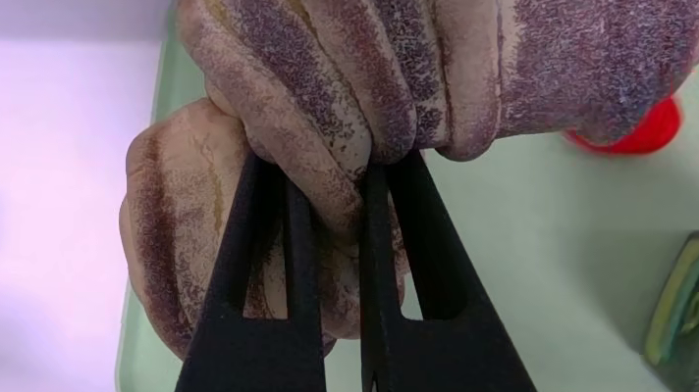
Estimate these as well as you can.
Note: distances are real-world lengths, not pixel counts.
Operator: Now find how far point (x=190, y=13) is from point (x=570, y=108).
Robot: 0.061 m
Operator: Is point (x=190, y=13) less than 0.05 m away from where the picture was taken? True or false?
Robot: false
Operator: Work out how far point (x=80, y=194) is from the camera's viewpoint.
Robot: 0.384 m
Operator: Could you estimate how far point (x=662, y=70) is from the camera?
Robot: 0.096 m
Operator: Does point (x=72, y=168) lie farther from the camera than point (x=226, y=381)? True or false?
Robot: true
